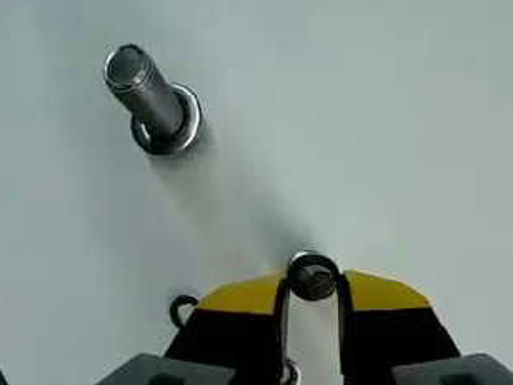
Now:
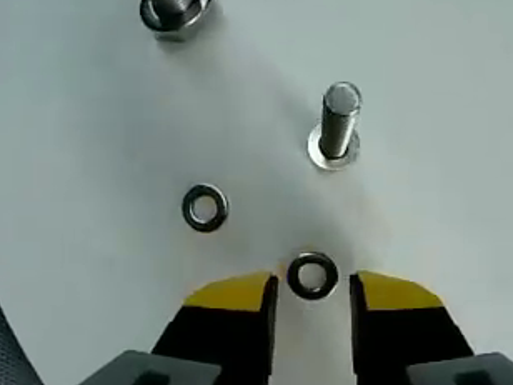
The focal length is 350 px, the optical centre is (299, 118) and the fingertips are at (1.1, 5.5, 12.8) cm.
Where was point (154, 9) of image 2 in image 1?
[146, 130]
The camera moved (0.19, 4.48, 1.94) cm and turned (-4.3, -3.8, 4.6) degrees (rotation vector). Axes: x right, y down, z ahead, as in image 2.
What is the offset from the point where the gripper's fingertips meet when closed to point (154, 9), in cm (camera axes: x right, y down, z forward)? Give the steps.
In image 1: (146, 130)
Lens distortion: too large to triangulate
Depth by eye ≈ 13.6 cm
Right of the camera ≈ -6.2 cm
Down from the camera ≈ -4.7 cm
From the fingertips = (right, down, depth) - fingertips = (-6.2, -4.7, 13.6) - (1.1, 5.5, 12.8) = (-7.3, -10.2, 0.8) cm
If I closed now, would that point be between the fingertips? no
